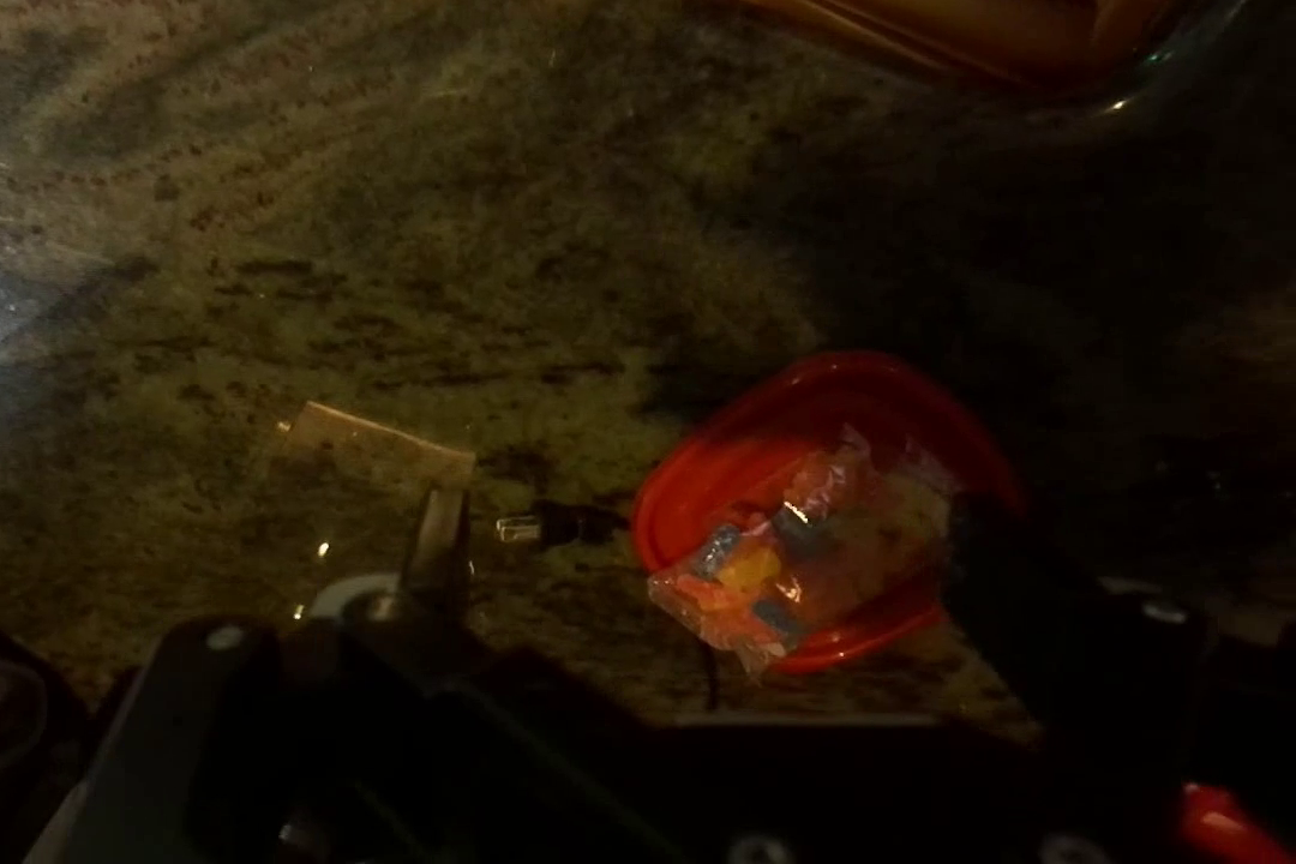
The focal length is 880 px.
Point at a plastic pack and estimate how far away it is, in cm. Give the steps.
Position in the image: (834, 529)
Endpoints: (687, 628), (939, 463)
Size in the image = sqrt((939 - 687)^2 + (628 - 463)^2) = 301 px
Real size ≈ 13.6 cm
Distance = focal length * real size / size in the image = 880 * 13.6 / 301 = 39.8 cm
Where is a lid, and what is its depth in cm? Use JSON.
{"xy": [856, 388], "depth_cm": 36.6}
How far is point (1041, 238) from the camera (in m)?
0.343
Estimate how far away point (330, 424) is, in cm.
41.0
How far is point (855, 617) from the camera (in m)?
0.424
